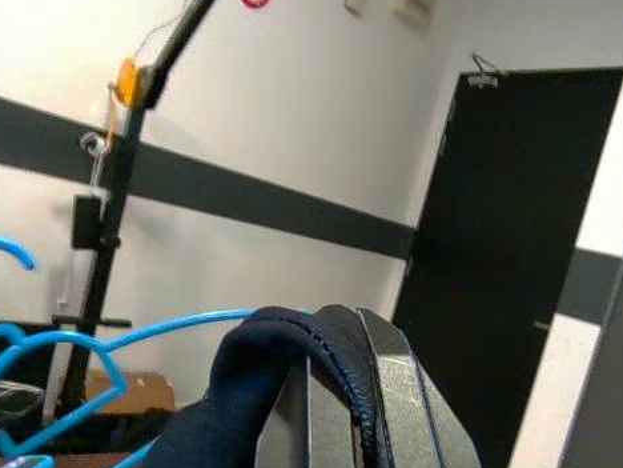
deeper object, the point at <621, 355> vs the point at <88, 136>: the point at <88, 136>
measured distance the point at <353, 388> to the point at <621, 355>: 1.07 m
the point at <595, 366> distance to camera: 1.00 m
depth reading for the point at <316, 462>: 0.07 m
